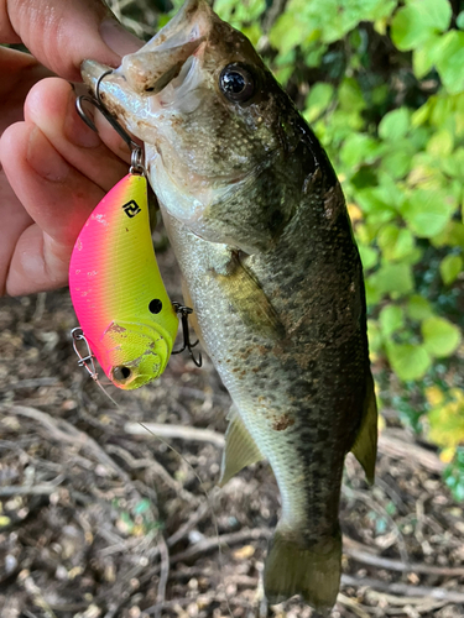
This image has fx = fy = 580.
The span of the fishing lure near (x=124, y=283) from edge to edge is 2.4 centimeters.
